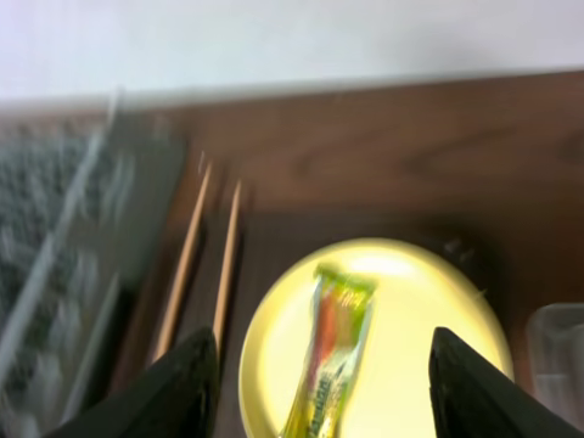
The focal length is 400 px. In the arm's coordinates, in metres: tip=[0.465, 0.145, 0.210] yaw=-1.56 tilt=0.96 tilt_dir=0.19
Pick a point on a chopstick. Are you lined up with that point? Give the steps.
Chopstick: at (183, 268)
Going straight down, the gripper lands at: (395, 410)
Gap right in the image ~ -0.178 m
Gap up in the image ~ 0.116 m
Image right, in the arm's axes = (cos(yaw), sin(yaw)) = (cos(-1.56), sin(-1.56)) = (0.011, -1.000)
Image up, in the arm's axes = (-sin(yaw), cos(yaw)) = (1.000, 0.011)
Move = gap right * image right + gap up * image up = -0.178 * (0.011, -1.000) + 0.116 * (1.000, 0.011) = (0.114, 0.179) m
Goal = tip + move = (0.465, 0.145) + (0.114, 0.179) = (0.579, 0.324) m
Length of the move = sqrt(0.114**2 + 0.179**2) = 0.212 m
Lined up (within 0.02 m)? 0.212 >= 0.02, so no
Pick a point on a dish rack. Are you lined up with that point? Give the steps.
Dish rack: at (52, 195)
Going straight down, the gripper lands at: (395, 410)
Gap right in the image ~ -0.347 m
Gap up in the image ~ 0.211 m
Image right, in the arm's axes = (cos(yaw), sin(yaw)) = (cos(-1.56), sin(-1.56)) = (0.011, -1.000)
Image up, in the arm's axes = (-sin(yaw), cos(yaw)) = (1.000, 0.011)
Move = gap right * image right + gap up * image up = -0.347 * (0.011, -1.000) + 0.211 * (1.000, 0.011) = (0.207, 0.349) m
Goal = tip + move = (0.465, 0.145) + (0.207, 0.349) = (0.672, 0.494) m
Length of the move = sqrt(0.207**2 + 0.349**2) = 0.406 m
Lined up (within 0.02 m)? 0.406 >= 0.02, so no
